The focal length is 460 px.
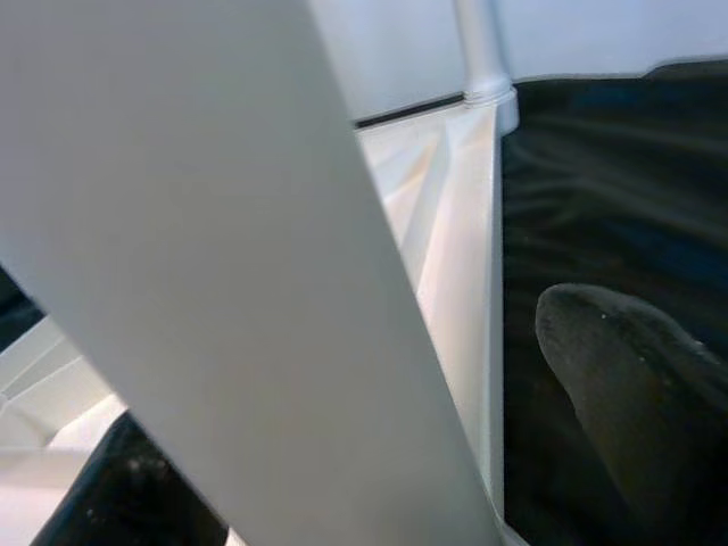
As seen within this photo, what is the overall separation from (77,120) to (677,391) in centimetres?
8.2

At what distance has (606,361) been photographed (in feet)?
0.245

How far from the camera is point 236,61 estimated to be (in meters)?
0.055

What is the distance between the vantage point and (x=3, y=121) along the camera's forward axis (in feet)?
0.164

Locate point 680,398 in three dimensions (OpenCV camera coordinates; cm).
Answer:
(4.2, 1.8, 6.1)

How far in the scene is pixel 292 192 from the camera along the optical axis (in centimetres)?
6.0

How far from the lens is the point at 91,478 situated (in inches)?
2.39

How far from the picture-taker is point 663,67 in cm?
44.7

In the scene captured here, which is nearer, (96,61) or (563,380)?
(96,61)

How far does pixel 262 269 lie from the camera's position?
60mm

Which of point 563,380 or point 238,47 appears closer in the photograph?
point 238,47

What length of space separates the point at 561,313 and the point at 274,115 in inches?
2.55

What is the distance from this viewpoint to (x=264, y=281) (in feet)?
0.198

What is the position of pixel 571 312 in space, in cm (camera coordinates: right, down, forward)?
(3.8, 0.8, 8.5)

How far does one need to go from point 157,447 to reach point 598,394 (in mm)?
70

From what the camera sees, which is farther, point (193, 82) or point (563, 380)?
point (563, 380)

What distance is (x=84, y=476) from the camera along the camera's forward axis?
0.062 meters

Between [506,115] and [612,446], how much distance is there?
19.18 inches

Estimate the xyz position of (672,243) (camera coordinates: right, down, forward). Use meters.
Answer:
(0.178, -0.013, 0.264)

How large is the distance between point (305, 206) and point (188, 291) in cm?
1.9

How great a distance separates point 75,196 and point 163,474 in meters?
0.040
